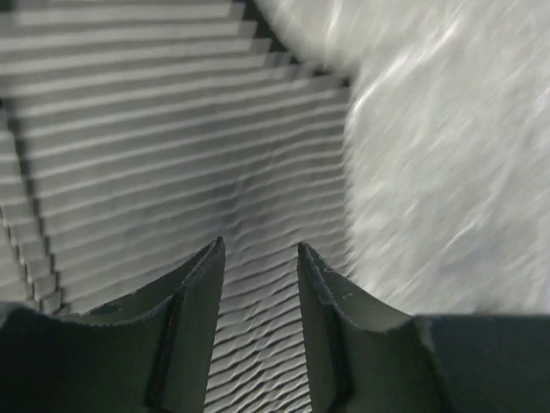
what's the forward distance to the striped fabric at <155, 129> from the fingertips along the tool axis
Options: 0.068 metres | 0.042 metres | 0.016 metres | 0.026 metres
0.068 metres
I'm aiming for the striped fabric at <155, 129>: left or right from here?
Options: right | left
left
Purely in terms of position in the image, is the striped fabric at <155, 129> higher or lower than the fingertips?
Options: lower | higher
higher
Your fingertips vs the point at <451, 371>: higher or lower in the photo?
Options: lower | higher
higher
